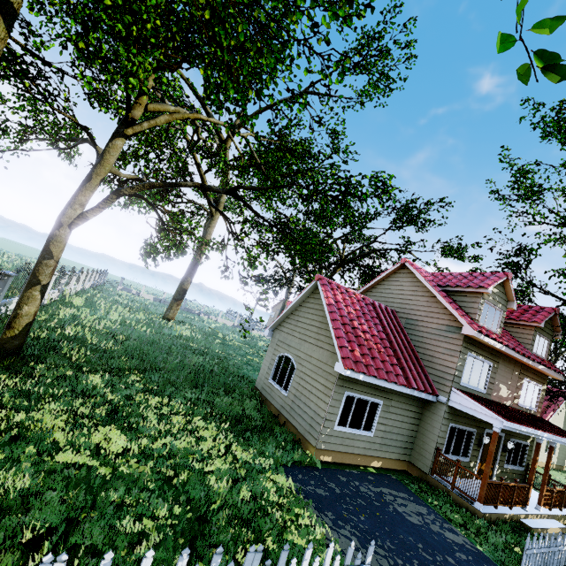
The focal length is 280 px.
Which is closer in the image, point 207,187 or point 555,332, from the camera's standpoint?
point 207,187

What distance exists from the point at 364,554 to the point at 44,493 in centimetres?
632

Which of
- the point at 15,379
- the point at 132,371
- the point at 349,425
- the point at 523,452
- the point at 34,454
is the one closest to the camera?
the point at 34,454

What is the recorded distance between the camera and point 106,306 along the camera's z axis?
22328mm

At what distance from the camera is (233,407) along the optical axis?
11.0m

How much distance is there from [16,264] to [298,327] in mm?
30944

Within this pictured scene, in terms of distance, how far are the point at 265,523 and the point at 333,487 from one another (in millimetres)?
3409

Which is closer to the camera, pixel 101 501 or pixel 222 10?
pixel 101 501

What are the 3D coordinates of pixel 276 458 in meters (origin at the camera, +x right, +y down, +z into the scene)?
(-0.20, 5.35, 8.62)

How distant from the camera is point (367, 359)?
10.6 meters

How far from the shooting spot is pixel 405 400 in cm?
1168

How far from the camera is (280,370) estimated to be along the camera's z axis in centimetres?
1360

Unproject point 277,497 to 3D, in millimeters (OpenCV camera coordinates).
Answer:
(-133, 4973, 6562)

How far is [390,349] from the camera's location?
39.5 ft

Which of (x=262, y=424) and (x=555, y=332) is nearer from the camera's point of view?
(x=262, y=424)

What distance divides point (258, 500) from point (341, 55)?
9.93 metres

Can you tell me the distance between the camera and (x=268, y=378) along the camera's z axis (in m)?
14.2

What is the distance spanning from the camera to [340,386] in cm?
1017

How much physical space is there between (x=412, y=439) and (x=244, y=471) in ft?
26.4

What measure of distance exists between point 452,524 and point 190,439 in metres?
8.38

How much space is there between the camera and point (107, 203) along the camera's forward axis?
922 cm

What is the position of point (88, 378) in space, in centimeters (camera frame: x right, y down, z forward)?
(-632, 312, 921)

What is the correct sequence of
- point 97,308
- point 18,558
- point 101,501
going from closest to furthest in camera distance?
point 18,558 → point 101,501 → point 97,308
